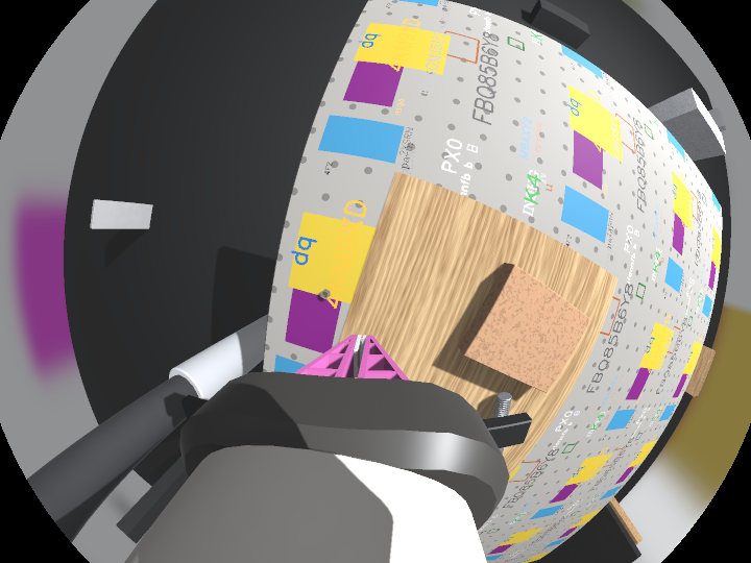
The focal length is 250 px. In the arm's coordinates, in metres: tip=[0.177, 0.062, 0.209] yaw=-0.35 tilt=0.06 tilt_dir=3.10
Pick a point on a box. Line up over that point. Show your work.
Box: pixel (524, 329)
Spot straight below the gripper: (376, 303)
Error right in the image: about 0.163 m
Error up in the image: about -0.021 m
Image right, in the arm's axes = (cos(yaw), sin(yaw)) = (cos(-0.35), sin(-0.35)) = (0.939, -0.343)
Image up, in the arm's axes = (-sin(yaw), cos(yaw)) = (0.343, 0.939)
Move = error right * image right + error up * image up = 0.163 * (0.939, -0.343) + (-0.021) * (0.343, 0.939) = (0.146, -0.076) m
Goal = tip + move = (0.177, 0.062) + (0.146, -0.076) = (0.323, -0.014) m
Distance to move = sqrt(0.146^2 + (-0.076)^2) = 0.165 m
Lined up to begin with (within 0.02 m)? 0.165 >= 0.02, so no
